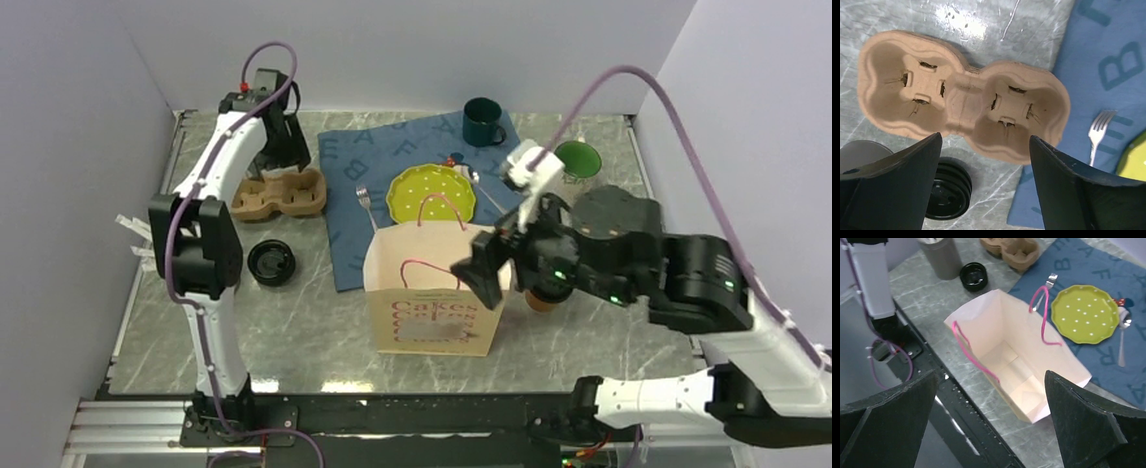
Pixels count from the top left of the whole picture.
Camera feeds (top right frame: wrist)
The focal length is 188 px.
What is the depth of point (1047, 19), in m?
0.219
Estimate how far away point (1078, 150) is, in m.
0.278
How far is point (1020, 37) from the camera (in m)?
0.227
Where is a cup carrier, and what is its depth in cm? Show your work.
Pixel: (961, 91)
Edge pixels: (857, 71), (1065, 123)
Apparent size = √((1065 - 857)² + (123 - 71)²) = 214 px
True size ≈ 21.1 cm
Distance from the camera = focal length × true size / apparent size = 188 × 21.1 / 214 = 18.5 cm
